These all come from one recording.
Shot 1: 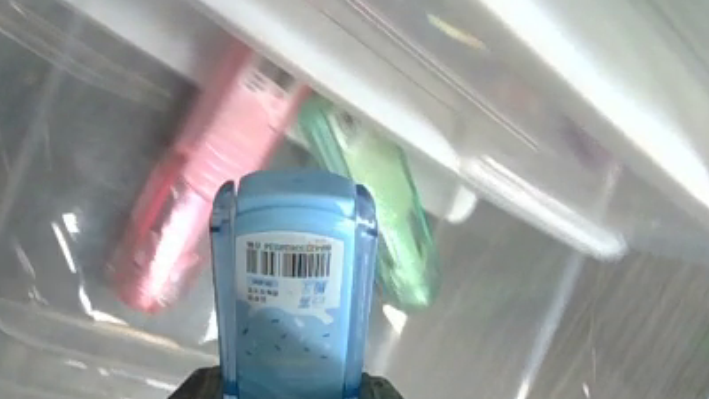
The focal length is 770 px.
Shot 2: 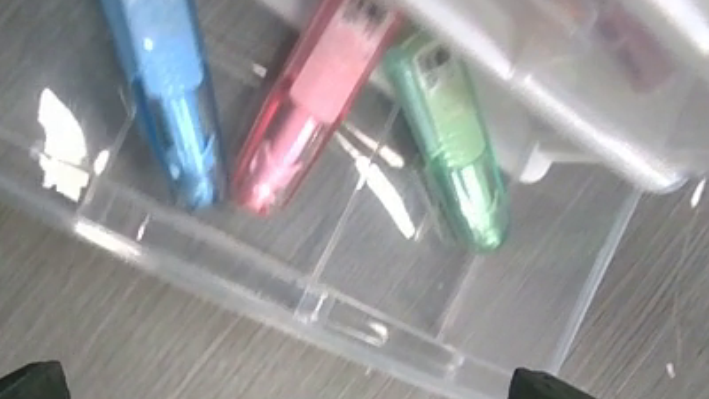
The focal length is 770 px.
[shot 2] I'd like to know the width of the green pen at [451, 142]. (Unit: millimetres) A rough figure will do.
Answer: 26
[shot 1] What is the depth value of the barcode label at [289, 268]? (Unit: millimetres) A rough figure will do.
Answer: 126
